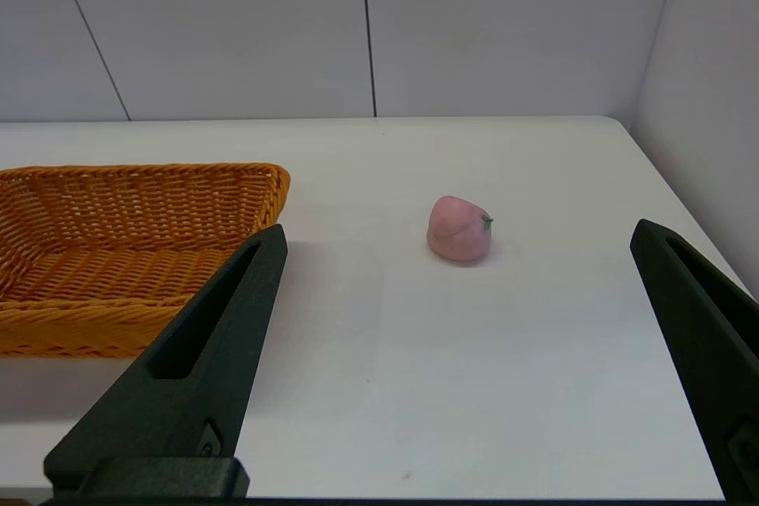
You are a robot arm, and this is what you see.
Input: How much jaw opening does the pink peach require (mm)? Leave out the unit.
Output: 54
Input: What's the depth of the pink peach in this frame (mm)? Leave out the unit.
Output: 375
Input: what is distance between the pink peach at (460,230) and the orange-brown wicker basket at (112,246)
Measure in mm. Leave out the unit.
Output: 323
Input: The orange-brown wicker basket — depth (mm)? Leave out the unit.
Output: 420
